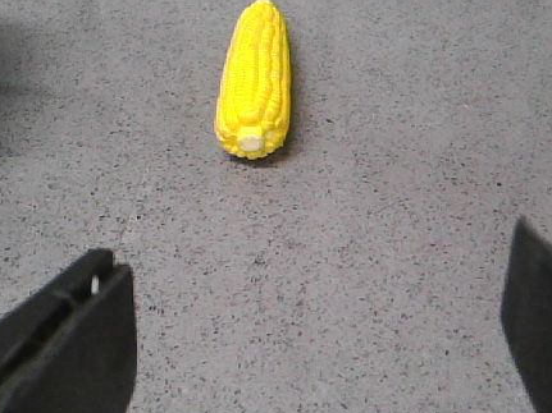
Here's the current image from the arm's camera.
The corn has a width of 1.9 inches.
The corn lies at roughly 15.9 inches from the camera.
